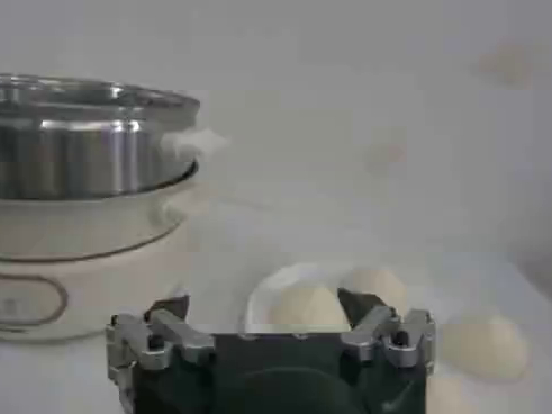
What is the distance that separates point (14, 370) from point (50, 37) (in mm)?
665

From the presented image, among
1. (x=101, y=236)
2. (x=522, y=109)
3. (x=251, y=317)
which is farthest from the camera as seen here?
(x=522, y=109)

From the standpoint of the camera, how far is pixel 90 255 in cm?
30.9

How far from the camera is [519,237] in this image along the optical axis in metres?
0.70

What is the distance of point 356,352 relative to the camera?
4.91 inches

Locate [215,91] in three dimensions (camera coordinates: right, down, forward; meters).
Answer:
(-0.118, -0.221, 0.699)

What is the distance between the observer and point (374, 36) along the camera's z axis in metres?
0.61

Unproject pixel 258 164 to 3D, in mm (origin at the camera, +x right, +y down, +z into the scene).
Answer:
(-37, -82, 723)

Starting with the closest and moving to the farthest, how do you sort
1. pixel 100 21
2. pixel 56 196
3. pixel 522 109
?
pixel 56 196, pixel 522 109, pixel 100 21

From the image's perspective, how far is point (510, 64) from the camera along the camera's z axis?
0.60 meters

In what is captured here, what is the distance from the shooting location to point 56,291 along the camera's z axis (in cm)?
30.4

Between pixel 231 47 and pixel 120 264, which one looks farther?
pixel 231 47

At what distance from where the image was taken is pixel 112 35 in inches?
27.28

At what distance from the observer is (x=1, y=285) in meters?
0.29

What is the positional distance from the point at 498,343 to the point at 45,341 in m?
0.48

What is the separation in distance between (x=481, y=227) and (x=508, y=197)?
69mm

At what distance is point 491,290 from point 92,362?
21.40 inches

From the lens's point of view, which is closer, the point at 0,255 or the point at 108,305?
the point at 0,255

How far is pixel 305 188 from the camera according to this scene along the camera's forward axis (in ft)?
2.38

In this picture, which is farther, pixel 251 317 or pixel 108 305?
pixel 251 317

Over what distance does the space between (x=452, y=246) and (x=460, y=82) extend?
0.29 metres

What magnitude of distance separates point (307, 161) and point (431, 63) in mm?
258

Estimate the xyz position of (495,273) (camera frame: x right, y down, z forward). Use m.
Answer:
(0.354, 0.109, 0.617)
